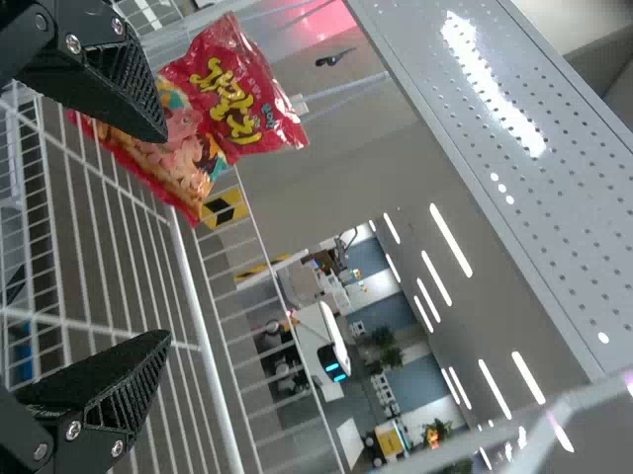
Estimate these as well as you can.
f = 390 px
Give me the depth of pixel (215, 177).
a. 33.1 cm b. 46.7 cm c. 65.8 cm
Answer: b. 46.7 cm
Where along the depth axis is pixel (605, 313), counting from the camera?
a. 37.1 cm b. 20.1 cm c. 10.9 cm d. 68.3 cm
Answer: a. 37.1 cm
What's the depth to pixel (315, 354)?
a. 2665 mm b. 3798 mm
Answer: b. 3798 mm
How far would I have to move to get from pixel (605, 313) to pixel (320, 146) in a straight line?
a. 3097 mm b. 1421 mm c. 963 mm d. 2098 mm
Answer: b. 1421 mm
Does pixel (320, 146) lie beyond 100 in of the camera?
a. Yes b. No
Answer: b. No
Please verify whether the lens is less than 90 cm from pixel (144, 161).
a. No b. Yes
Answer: b. Yes
